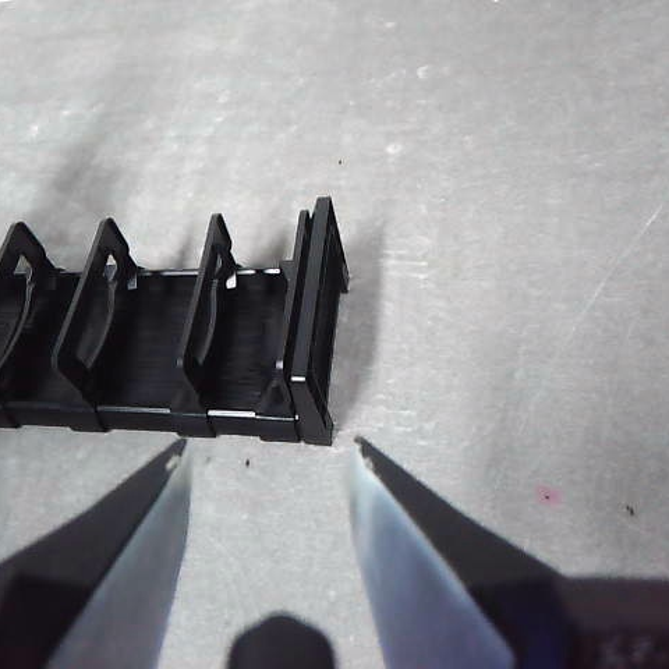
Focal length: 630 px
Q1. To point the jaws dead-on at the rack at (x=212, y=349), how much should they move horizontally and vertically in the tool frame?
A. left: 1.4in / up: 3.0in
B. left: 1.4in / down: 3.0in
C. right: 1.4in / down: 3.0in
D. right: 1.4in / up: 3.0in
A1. B

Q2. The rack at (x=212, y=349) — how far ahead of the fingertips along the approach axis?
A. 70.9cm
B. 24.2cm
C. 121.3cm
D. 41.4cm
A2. B

